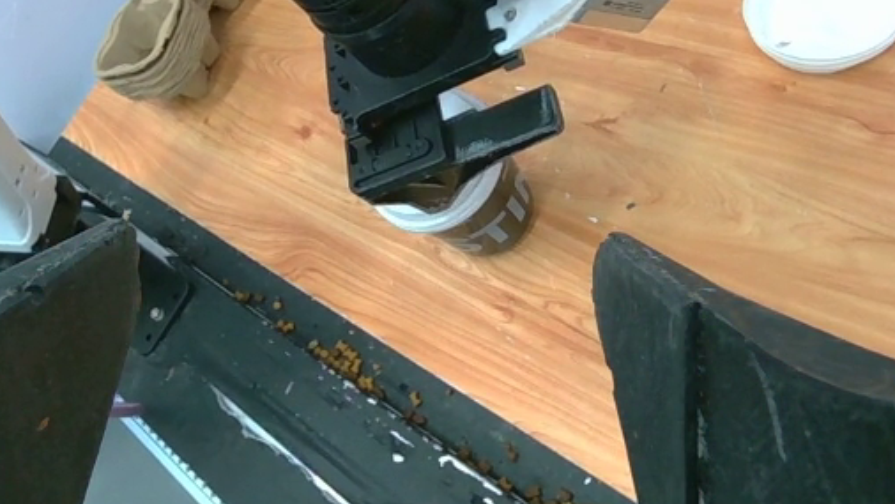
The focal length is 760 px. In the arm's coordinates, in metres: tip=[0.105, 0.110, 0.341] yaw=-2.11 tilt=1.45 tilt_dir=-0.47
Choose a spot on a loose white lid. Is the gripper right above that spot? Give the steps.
Loose white lid: at (828, 6)
Going straight down, the gripper lands at: (685, 475)
Error right in the image ≈ 0.136 m
Error up in the image ≈ 0.253 m
Image right, in the arm's axes = (cos(yaw), sin(yaw)) = (cos(-2.11), sin(-2.11)) = (-0.513, -0.858)
Image up, in the arm's axes = (-sin(yaw), cos(yaw)) = (0.858, -0.513)
Move = error right × image right + error up × image up = 0.136 × (-0.513, -0.858) + 0.253 × (0.858, -0.513) = (0.147, -0.246) m
Goal = tip + move = (0.105, 0.110) + (0.147, -0.246) = (0.252, -0.136) m
Length of the move = √(0.147² + (-0.246)²) = 0.287 m
Lined up (within 0.02 m)? 0.287 ≥ 0.02, so no
